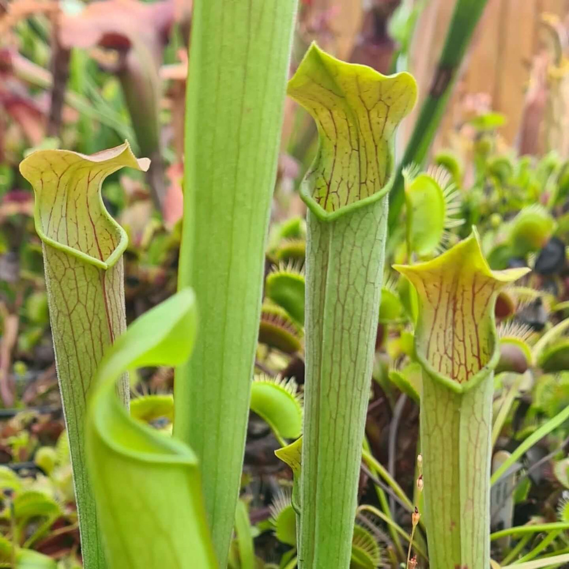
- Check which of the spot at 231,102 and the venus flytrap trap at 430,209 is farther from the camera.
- The venus flytrap trap at 430,209 is the farther one.
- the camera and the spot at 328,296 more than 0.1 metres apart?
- yes
